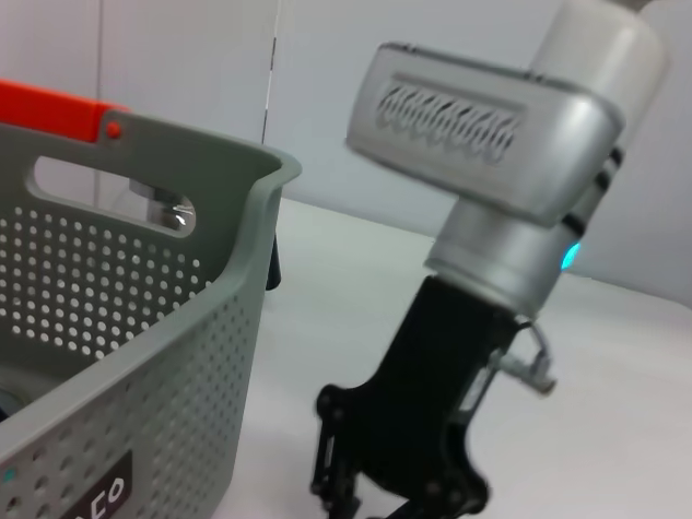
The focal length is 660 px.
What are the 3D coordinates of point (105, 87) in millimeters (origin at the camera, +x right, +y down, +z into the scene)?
(-207, -148, 579)

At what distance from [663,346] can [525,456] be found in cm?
29.4

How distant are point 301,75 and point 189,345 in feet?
2.28

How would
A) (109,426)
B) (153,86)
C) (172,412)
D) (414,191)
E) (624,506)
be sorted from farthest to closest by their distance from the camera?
(414,191) > (153,86) > (624,506) > (172,412) > (109,426)

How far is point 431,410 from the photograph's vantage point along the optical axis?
27.9 centimetres

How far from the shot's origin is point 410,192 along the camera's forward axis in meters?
0.89

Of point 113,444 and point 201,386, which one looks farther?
point 201,386

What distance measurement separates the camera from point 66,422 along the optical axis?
0.614ft

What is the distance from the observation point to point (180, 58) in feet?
2.24

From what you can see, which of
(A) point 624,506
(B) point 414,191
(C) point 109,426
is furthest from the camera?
(B) point 414,191

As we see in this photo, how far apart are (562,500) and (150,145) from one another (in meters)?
0.33

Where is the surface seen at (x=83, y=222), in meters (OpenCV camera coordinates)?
(-0.155, -0.022, 0.395)

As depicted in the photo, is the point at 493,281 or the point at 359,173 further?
the point at 359,173

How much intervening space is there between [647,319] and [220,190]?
0.55 meters

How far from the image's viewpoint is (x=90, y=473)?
20.8 cm

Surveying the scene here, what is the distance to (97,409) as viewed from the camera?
202 mm

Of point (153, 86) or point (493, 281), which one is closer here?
point (493, 281)

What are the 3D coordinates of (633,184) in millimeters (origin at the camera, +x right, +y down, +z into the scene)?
(340, -89, 799)

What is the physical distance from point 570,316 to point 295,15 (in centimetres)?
50.9

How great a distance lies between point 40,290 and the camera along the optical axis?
1.359ft

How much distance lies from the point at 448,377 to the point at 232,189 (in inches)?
6.15

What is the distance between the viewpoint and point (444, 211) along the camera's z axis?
88.1cm

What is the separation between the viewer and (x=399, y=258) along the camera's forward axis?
2.545 feet
